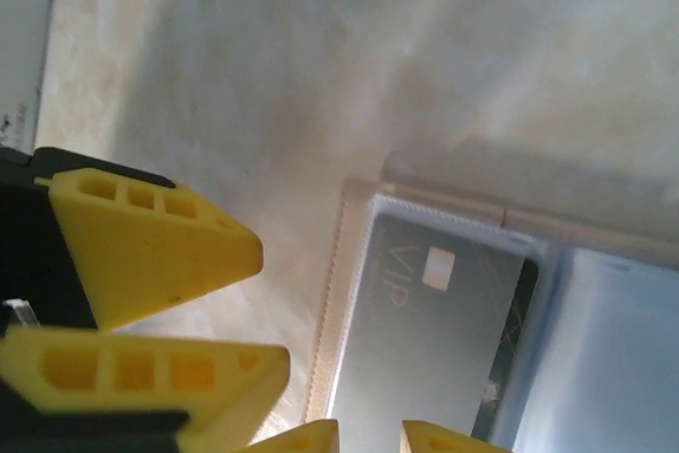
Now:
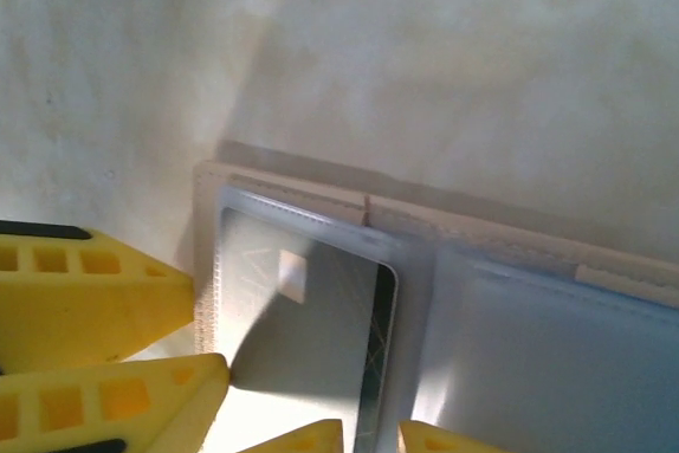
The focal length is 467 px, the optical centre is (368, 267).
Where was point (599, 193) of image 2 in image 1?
out of view
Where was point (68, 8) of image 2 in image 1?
[226, 38]
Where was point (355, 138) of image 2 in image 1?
[491, 160]
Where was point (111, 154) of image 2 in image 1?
[250, 158]
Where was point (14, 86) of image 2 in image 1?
[158, 96]
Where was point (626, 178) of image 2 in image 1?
out of view
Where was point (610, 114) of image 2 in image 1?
out of view
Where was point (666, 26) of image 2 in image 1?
out of view
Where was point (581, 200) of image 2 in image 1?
out of view
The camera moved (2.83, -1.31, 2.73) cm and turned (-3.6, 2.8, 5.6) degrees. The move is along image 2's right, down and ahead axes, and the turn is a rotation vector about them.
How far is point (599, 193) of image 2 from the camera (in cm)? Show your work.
Match in image 1: out of view, so can't triangulate
Estimated depth ≈ 7.8 cm
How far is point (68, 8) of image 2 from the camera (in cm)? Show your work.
Match in image 1: (226, 38)
Lens distortion: small
With the camera's turn undone = (226, 38) rotated by (3.6, -2.8, -5.6) degrees = (171, 13)
Parallax in x = 171 - 68 = 103 px
Pixels from centre = 171 - 368 = -197 px
Depth = (focal length * move right - pixels from centre * move ahead) / parallax = (467 * 2.83 - (-197) * 2.73) / 103 = (1321.61 - (-537.81)) / 103 = 1859.42 / 103 = 18.1 cm
